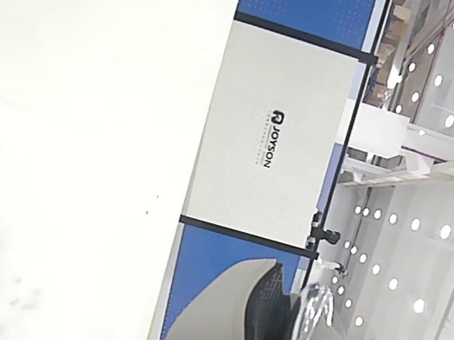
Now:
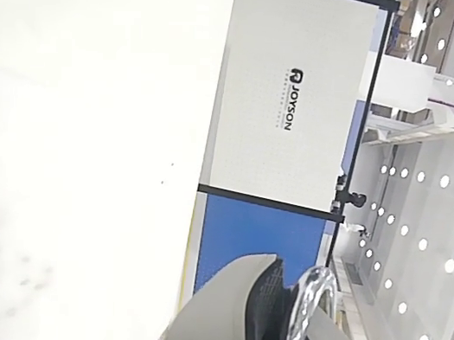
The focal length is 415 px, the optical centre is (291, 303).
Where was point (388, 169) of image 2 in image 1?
[362, 209]
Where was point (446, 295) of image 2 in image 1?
[415, 334]
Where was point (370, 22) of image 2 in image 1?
[350, 72]
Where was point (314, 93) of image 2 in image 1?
[294, 135]
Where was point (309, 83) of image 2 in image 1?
[289, 125]
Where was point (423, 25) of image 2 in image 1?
[398, 78]
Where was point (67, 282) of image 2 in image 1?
[53, 304]
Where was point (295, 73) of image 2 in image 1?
[276, 115]
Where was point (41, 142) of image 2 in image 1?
[45, 172]
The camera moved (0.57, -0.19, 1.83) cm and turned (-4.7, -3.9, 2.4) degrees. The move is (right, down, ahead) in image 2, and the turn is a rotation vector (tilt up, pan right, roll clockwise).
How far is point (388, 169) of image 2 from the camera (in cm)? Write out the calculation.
Same point in image 1: (362, 209)
Lens distortion: small
With the camera's turn undone = (362, 209) rotated by (4.7, 3.9, -2.4) degrees = (389, 167)
Disparity in y = 167 - 169 = -2 px, too small to triangulate
Depth by eye ~ 1079.7 cm
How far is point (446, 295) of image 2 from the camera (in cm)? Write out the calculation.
Same point in image 1: (415, 334)
Lens distortion: small
With the camera's turn undone = (415, 334) rotated by (4.7, 3.9, -2.4) degrees = (447, 294)
Disparity in x = 447 - 446 = 1 px, too small to triangulate
Depth by eye ~ 964.9 cm
